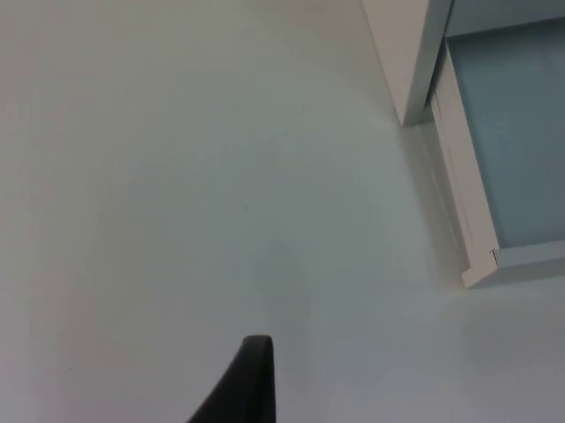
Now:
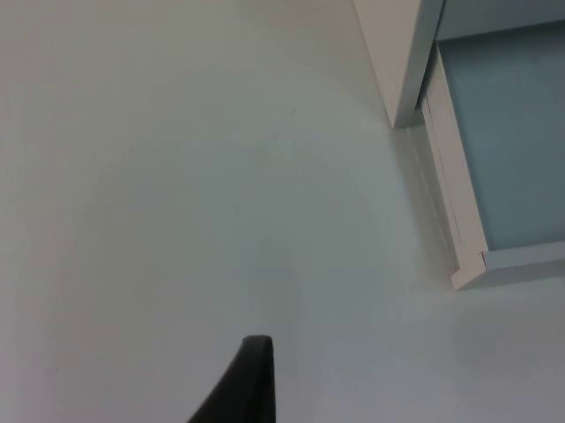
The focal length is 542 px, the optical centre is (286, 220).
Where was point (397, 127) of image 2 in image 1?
[406, 125]
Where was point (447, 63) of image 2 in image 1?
[456, 60]
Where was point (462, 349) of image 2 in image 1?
[473, 348]
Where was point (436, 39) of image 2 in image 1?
[445, 36]
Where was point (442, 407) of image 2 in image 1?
[453, 406]
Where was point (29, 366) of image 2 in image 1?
[43, 366]
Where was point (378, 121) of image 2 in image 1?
[387, 120]
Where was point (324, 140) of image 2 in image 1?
[333, 139]
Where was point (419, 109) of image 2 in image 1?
[429, 107]
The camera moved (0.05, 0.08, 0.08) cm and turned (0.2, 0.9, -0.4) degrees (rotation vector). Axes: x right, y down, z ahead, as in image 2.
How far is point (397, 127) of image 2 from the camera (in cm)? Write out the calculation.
In image 1: (406, 125)
Lens distortion: small
Corrected for the turn = (406, 125) rotated by (-0.2, -0.9, 0.4) degrees = (398, 128)
Shift in x = 398 - 397 = 1 px, too small to triangulate
Depth: about 45.3 cm
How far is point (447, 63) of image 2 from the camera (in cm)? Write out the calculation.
In image 1: (456, 60)
Lens distortion: small
Corrected for the turn = (456, 60) rotated by (-0.2, -0.9, 0.4) degrees = (448, 64)
Shift in x = 448 - 447 = 1 px, too small to triangulate
Depth: about 39.0 cm
